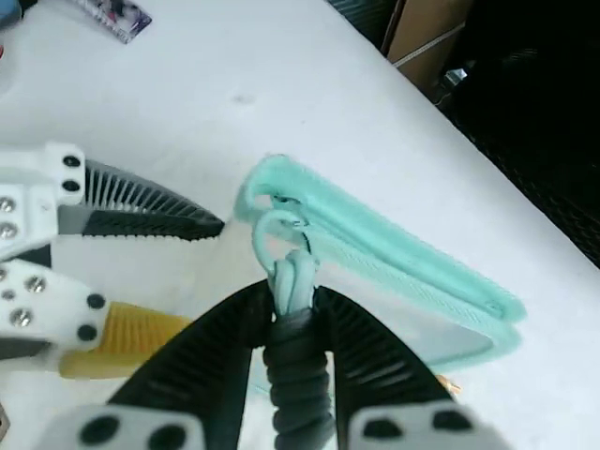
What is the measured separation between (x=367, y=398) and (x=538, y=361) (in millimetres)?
372

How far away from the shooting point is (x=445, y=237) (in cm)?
42.8

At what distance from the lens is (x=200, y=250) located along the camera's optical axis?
0.357 meters

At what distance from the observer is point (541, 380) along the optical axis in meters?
0.380

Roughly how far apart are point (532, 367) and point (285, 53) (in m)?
0.418

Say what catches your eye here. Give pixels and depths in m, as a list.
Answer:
- small printed card [118, 14]: 0.447 m

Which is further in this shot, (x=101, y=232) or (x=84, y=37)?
(x=84, y=37)

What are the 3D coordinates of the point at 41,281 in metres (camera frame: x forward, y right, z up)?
(0.131, -0.082, -0.017)

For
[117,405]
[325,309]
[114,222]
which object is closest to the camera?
[117,405]

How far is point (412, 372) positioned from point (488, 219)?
0.400 meters

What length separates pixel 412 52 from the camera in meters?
1.272

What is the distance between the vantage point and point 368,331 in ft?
0.358

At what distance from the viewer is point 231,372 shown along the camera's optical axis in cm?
9.5

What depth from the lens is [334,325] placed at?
4.47 inches

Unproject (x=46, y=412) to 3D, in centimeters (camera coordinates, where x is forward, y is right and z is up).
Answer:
(27.8, -17.3, -12.3)

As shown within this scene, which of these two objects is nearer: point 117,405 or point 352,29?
point 117,405

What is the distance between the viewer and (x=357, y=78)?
508mm

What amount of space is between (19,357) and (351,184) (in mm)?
336
